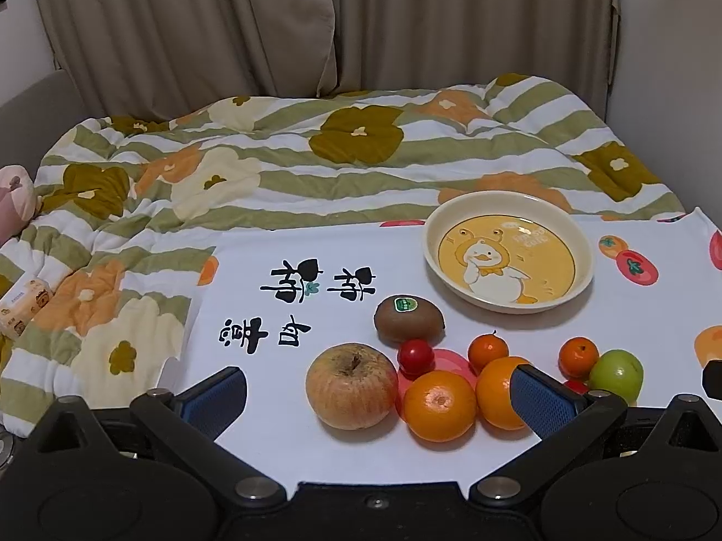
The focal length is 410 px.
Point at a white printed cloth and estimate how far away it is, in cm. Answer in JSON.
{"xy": [329, 451], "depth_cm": 31.8}
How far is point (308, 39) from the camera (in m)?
1.116
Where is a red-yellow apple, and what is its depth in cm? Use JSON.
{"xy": [351, 386], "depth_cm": 29.4}
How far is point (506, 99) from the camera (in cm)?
115.8
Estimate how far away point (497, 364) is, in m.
0.316
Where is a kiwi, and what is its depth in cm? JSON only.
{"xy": [409, 317], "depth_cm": 37.1}
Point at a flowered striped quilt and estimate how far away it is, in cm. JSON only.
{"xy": [274, 159], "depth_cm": 101.3}
